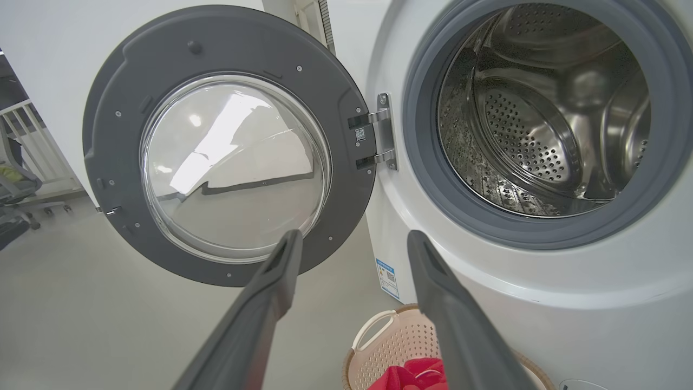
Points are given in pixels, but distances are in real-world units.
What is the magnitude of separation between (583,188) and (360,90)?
1.646ft

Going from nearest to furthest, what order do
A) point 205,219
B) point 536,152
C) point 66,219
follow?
1. point 205,219
2. point 536,152
3. point 66,219

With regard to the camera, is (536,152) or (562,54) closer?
(562,54)

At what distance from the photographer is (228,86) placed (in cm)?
35.2

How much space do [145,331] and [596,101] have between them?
1201 millimetres

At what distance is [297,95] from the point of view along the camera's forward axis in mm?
389

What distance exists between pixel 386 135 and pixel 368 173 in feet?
0.236

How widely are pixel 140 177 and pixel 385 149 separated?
14.95 inches

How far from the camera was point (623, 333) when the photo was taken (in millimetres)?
275

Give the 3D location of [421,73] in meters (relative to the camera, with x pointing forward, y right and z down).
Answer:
(0.367, 0.108, -0.165)

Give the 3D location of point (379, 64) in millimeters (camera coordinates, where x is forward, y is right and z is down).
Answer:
(416, 57, -202)

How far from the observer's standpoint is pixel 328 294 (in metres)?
0.743

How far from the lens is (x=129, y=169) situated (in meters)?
0.373

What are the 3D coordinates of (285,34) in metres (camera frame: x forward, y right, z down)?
(0.357, -0.079, -0.213)

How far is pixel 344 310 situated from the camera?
0.684 metres

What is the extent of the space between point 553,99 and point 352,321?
651 millimetres

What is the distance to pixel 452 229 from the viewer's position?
0.444 metres

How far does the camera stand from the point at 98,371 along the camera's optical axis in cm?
63.9

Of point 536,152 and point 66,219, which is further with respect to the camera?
point 66,219

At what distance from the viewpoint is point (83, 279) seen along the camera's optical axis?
104.1 centimetres

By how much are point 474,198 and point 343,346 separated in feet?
1.394

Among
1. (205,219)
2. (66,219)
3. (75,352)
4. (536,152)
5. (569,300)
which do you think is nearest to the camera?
(569,300)
